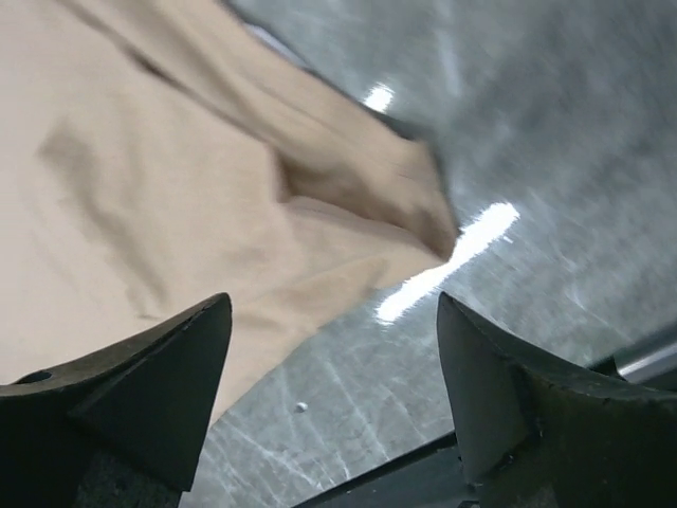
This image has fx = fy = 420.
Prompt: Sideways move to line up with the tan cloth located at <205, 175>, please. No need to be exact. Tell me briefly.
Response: 79 millimetres left, more or less.

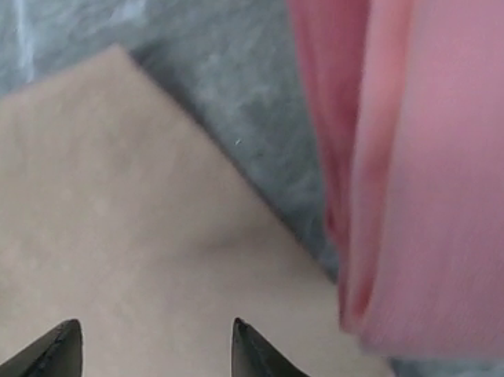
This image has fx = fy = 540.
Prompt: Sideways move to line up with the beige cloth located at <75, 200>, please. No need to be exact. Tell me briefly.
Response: 28 millimetres left, more or less.

